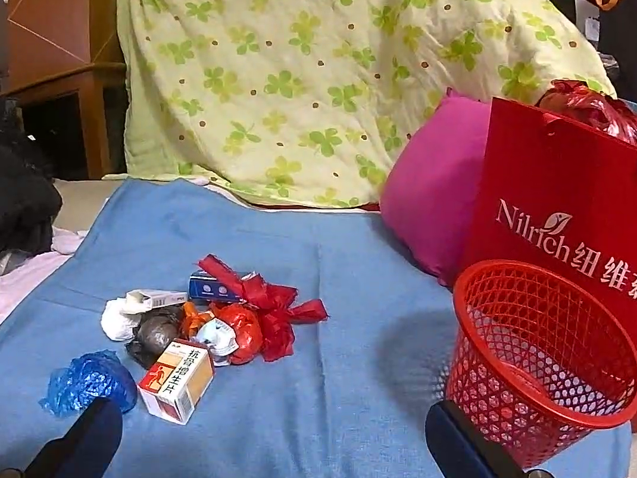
Q1. Planning a pinch grasp on the orange-and-white medicine box @ [176, 379]: how wide is it in inches? Leave out the unit.
A1. 2.4

Q2. Measure the crumpled blue plastic bag @ [89, 383] to the orange-and-white medicine box @ [176, 379], straight line. [inches] Leave out the unit.
A2. 3.6

Q3. What distance is there between the red paper bag @ [581, 224] and the blue blanket @ [325, 468] in inches? Leave out the unit.
A3. 15.7

